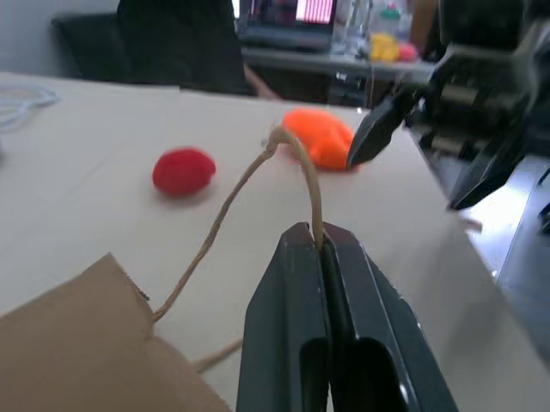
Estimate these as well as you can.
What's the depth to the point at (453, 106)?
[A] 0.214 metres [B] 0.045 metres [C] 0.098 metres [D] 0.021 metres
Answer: [A] 0.214 metres
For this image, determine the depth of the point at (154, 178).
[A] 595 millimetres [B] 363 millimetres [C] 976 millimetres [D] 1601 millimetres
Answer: [B] 363 millimetres
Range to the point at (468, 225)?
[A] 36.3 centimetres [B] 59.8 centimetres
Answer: [A] 36.3 centimetres
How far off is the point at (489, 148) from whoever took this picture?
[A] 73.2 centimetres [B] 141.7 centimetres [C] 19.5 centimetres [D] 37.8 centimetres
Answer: [C] 19.5 centimetres
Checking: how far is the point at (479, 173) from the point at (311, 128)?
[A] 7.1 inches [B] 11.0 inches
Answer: [B] 11.0 inches
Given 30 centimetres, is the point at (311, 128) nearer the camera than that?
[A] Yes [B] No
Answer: [B] No
